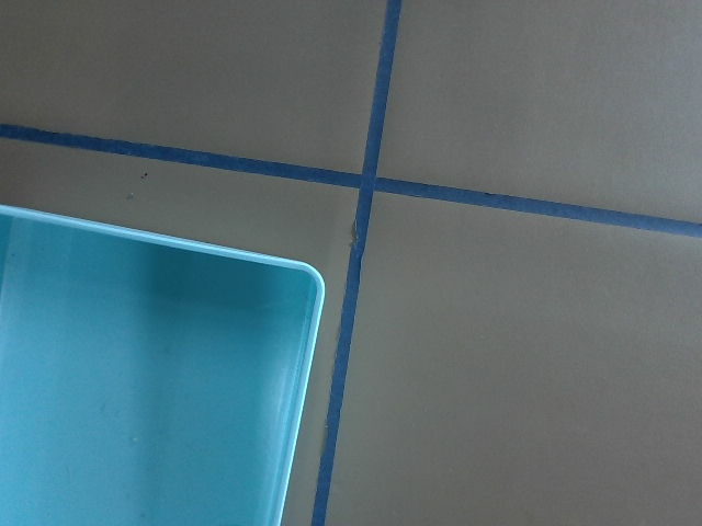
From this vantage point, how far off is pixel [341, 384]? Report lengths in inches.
about 15.0 in

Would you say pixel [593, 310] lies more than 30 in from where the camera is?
nope

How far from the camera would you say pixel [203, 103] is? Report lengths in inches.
about 14.4 in

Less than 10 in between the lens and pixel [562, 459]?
nope

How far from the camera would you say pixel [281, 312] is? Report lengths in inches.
about 14.8 in

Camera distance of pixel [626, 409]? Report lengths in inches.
about 15.2 in

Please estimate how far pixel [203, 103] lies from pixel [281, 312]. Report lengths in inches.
about 6.4 in

